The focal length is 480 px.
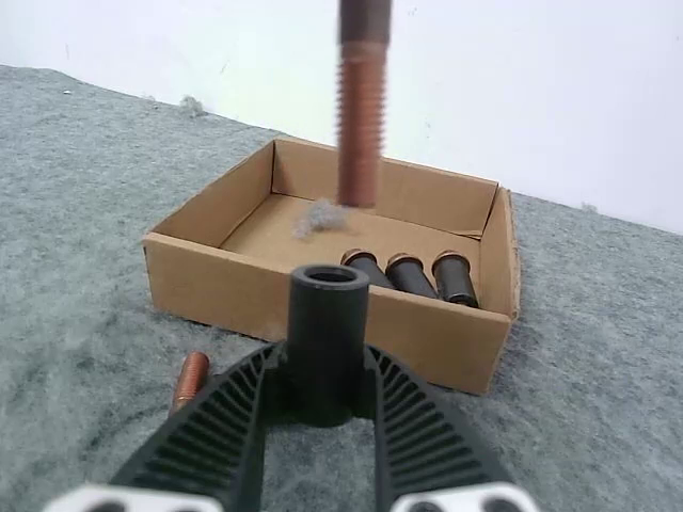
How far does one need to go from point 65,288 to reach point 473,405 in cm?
19.9

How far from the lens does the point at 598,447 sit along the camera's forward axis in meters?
0.19

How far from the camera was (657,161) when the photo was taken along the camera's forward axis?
0.36 m

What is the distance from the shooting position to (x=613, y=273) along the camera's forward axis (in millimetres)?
308

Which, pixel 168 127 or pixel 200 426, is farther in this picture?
pixel 168 127

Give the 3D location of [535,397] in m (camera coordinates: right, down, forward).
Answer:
(0.079, 0.061, 0.208)

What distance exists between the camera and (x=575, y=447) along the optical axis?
187mm

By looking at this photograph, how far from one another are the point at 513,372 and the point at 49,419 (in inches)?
7.40

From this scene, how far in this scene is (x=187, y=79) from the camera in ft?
1.71

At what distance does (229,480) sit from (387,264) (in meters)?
0.21

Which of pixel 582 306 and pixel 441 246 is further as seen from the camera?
pixel 441 246

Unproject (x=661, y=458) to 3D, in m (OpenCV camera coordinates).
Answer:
(0.120, 0.078, 0.187)

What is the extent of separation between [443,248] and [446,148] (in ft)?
0.50

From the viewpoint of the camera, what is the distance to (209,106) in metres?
0.52

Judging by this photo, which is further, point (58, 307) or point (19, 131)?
point (19, 131)

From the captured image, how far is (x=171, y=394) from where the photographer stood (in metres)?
0.19

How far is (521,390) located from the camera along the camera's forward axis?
0.689 ft
